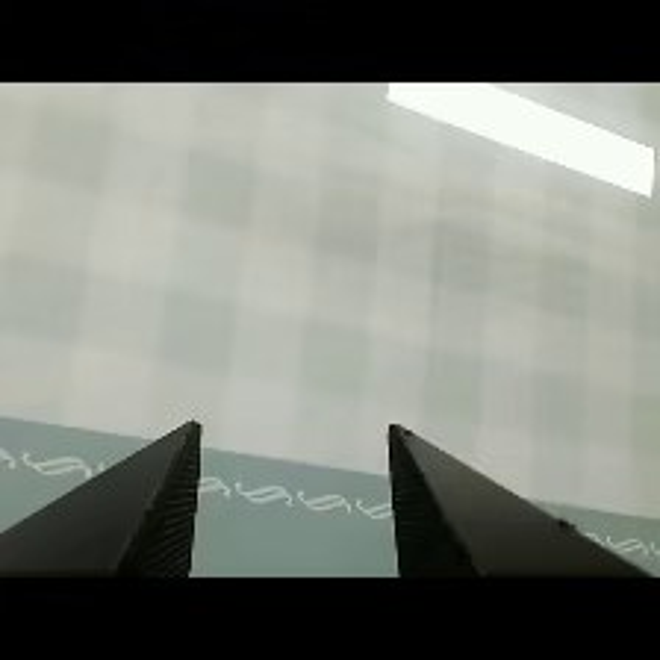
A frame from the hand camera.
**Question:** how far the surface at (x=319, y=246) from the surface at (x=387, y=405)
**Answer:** The distance is about 99 mm.

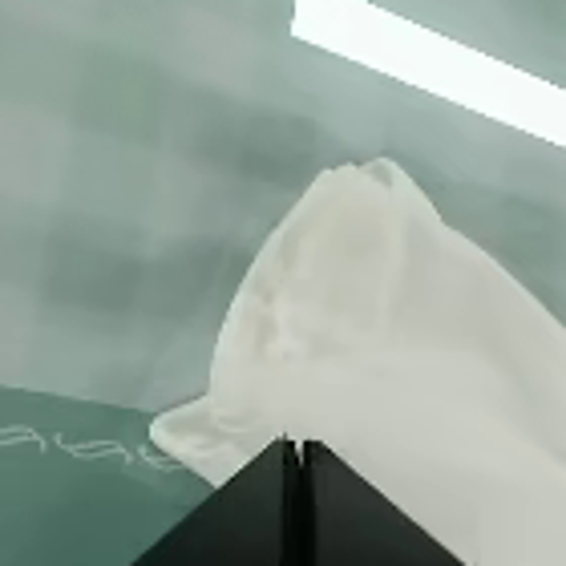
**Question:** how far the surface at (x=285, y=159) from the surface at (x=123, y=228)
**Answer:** The distance is about 90 mm.

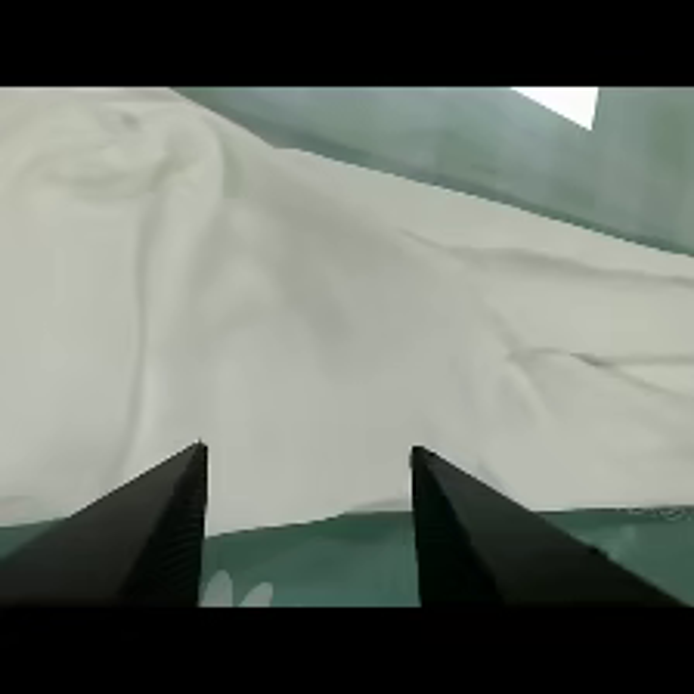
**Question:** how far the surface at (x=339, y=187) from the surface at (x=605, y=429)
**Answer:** The distance is about 217 mm.

